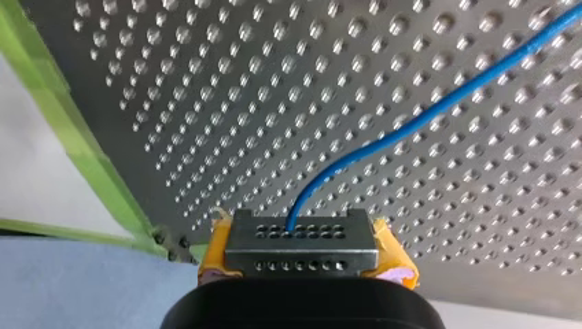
1. Could you tell me how far apart the perforated table at [206, 103] and the small perforated metal block at [302, 250] really are in m?
0.186 m
2. Could you tell me how far apart the point at [91, 207] and the point at [69, 15] really are in m?
0.233 m
3. Could you tell me how far apart the point at [196, 118] and the point at [386, 111] really are in m?
0.129 m
4. Could you tell me how far apart the point at [115, 236] and the point at [111, 130] really are in m?
0.191 m
5. How much farther off is the perforated table at [206, 103] than the small perforated metal block at [302, 250] in m?
0.163 m
